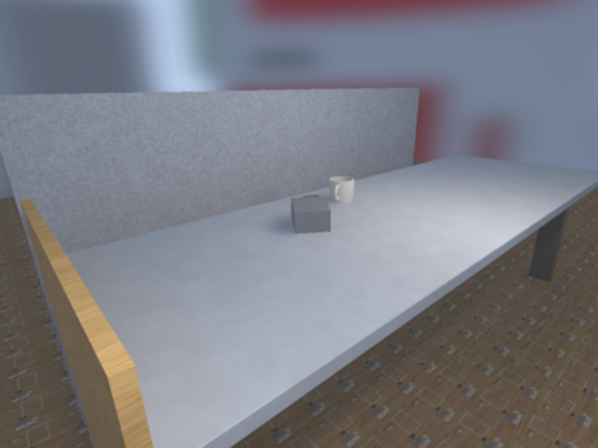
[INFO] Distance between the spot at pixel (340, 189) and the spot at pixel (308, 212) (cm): 27.0 centimeters
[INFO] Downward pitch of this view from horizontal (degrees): 20°
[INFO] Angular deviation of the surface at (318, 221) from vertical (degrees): 0°
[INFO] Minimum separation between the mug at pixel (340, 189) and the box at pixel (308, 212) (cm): 9.0 centimeters
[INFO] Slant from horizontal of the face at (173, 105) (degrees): 90°
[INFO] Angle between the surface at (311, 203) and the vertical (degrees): 90°
